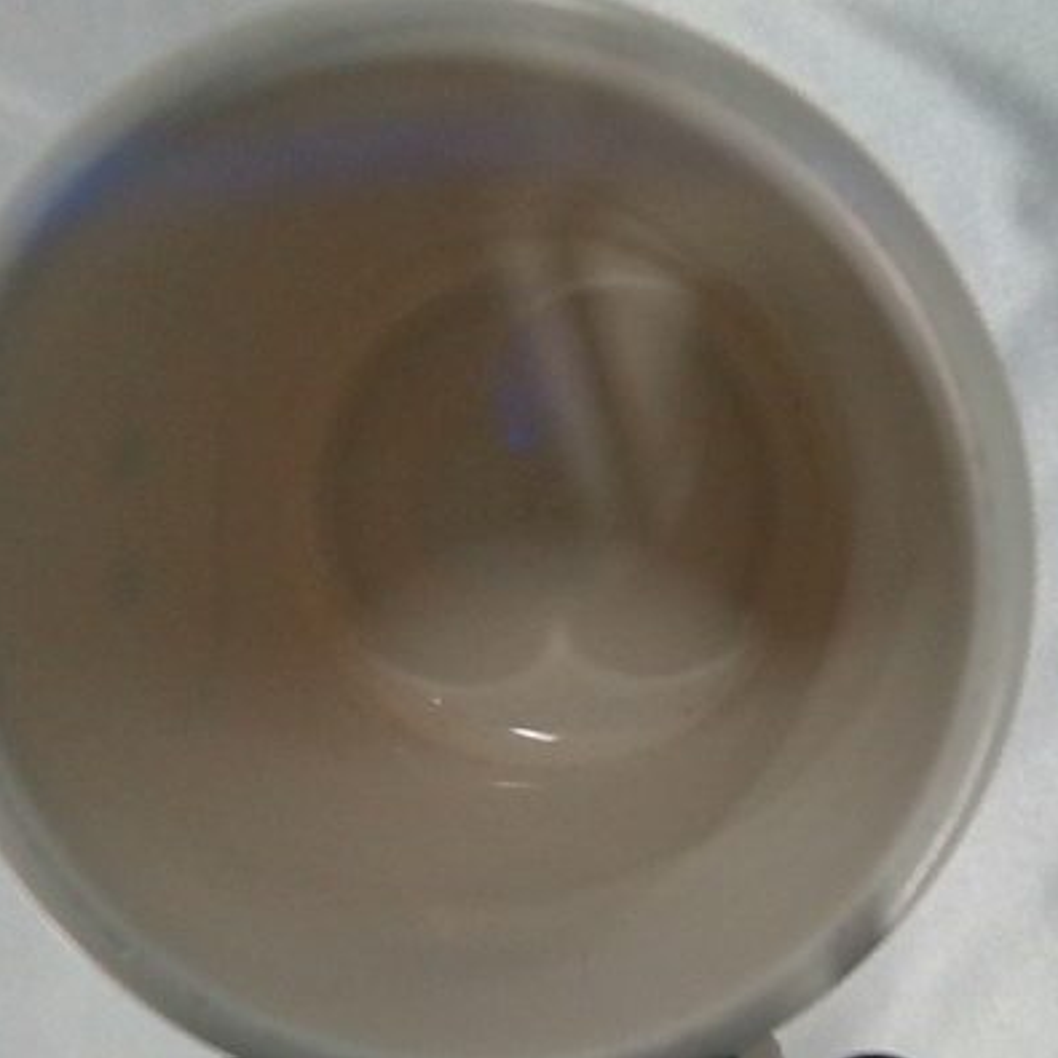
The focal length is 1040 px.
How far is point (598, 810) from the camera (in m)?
0.15
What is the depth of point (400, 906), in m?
0.12
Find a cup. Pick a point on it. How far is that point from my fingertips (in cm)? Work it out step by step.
Where the fingertips would meet: at (575, 970), depth ≈ 16.4 cm
Cup: at (467, 502), depth ≈ 16.9 cm
Forward = object depth - fingertip depth = 16.9 - 16.4 = 0.5 cm
Right of the fingertips ≈ -1.8 cm
Down from the fingertips ≈ -7.5 cm
Total distance = √(forward² + right² + down²) = √(0.5² + (-1.8)² + (-7.5)²) = 7.7 cm
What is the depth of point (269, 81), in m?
0.10
